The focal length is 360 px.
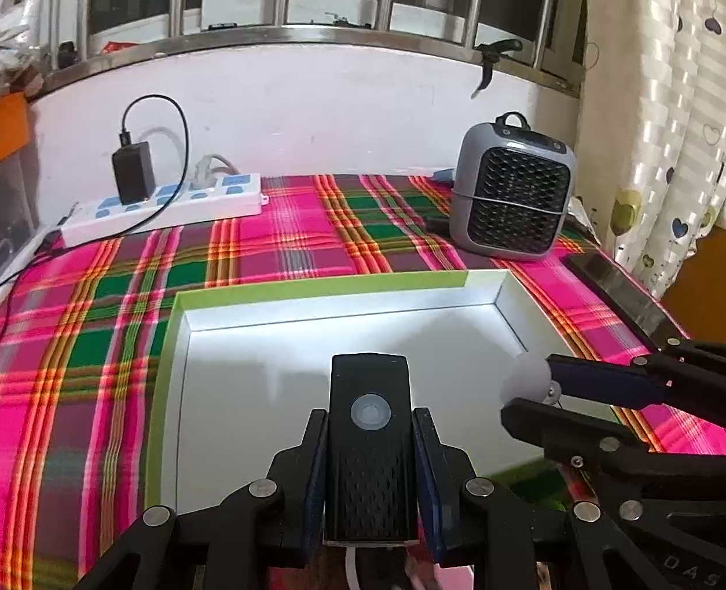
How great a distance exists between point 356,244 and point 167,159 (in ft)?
1.022

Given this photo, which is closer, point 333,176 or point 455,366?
point 455,366

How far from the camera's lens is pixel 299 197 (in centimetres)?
42.7

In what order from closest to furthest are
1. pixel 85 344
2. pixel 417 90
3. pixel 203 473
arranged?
pixel 203 473 → pixel 85 344 → pixel 417 90

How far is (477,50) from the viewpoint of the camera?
44.2 cm

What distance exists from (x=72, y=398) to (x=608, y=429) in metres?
0.291

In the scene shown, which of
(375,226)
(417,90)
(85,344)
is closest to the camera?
(85,344)

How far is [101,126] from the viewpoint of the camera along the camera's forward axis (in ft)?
1.152

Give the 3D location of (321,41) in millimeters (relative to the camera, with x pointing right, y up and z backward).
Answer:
(-55, 339, -386)

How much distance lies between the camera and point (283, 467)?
85mm

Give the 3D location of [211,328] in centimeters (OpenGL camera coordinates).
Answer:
(-10.5, -2.1, -23.0)

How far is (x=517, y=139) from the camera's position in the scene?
277mm

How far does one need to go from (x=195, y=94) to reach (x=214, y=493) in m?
0.458

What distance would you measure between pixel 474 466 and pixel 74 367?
0.901 ft

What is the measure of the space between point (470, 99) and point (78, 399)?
59.9cm

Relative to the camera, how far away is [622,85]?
1.089 feet

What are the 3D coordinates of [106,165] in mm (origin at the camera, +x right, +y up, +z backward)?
(-360, 194, -386)

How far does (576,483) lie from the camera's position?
16.1 centimetres

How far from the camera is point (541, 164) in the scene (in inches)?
11.11

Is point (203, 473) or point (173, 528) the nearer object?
point (173, 528)

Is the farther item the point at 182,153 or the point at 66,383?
the point at 182,153

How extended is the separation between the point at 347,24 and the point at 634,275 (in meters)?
0.898

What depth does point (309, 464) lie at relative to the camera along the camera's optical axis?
0.281 ft
